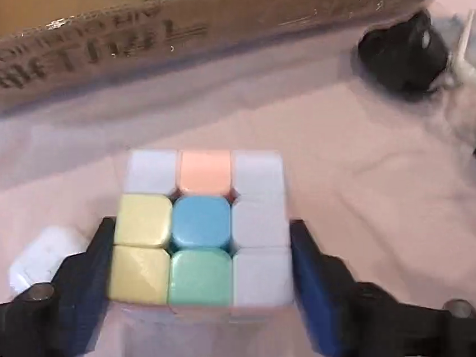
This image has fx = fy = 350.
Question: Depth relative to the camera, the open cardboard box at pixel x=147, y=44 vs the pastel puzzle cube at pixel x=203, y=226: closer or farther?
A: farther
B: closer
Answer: A

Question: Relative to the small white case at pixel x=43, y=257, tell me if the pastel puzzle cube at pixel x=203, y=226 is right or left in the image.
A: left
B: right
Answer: B

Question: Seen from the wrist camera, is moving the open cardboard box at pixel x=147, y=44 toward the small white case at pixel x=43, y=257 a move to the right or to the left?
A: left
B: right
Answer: A

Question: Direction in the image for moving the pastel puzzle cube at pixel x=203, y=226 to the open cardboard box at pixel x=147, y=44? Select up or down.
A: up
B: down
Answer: A

